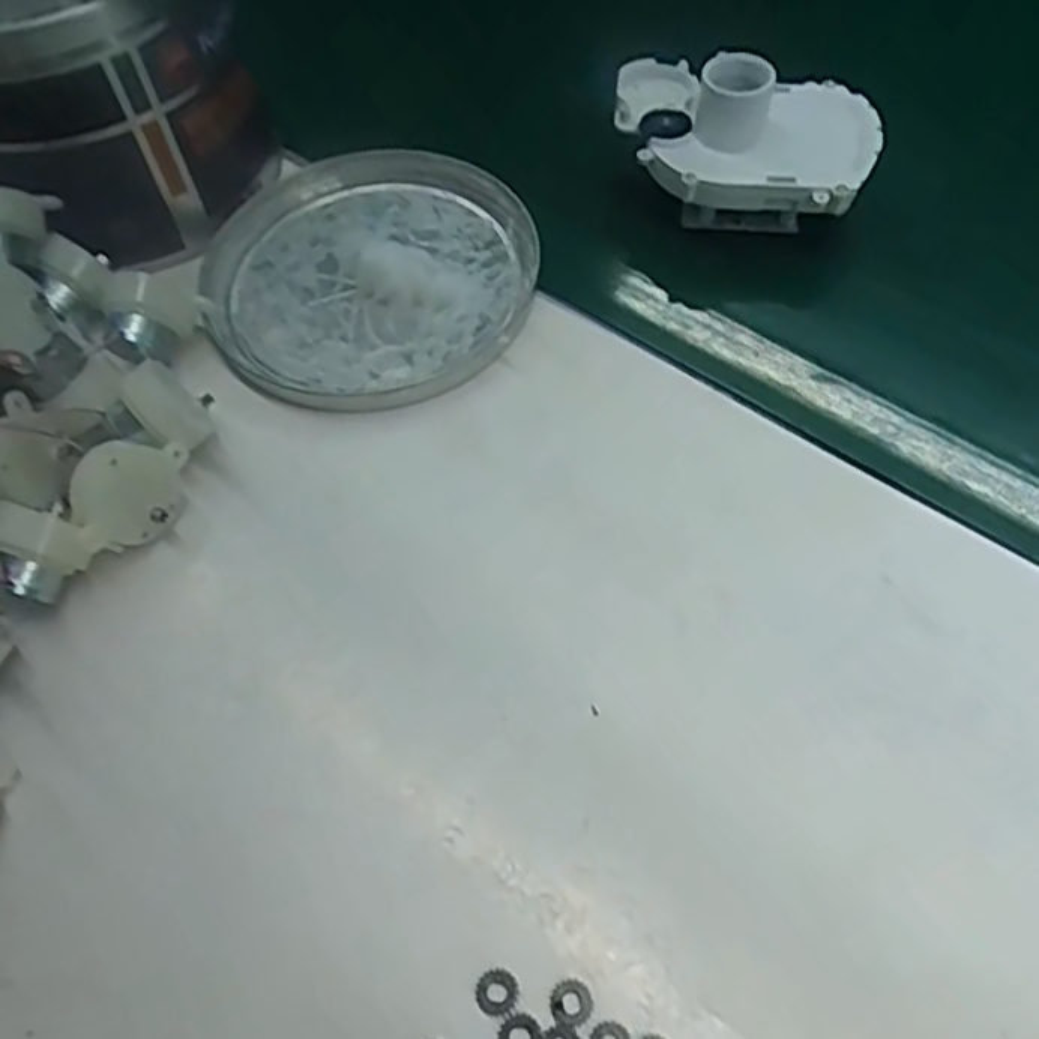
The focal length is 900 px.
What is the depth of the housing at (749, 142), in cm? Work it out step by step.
Edges: (614, 124), (884, 139)
Real size ~ 10.8 cm
Size in pixels = sqrt((884 - 614)**2 + (139 - 124)**2) = 270 px
Depth = focal length * real size / size in pixels = 900 * 10.8 / 270 = 36.0 cm
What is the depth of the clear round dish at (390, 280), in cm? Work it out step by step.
Edges: (198, 276), (538, 276)
Real size ~ 13.3 cm
Size in pixels = 538 - 198 = 340 px
Depth = focal length * real size / size in pixels = 900 * 13.3 / 340 = 35.2 cm
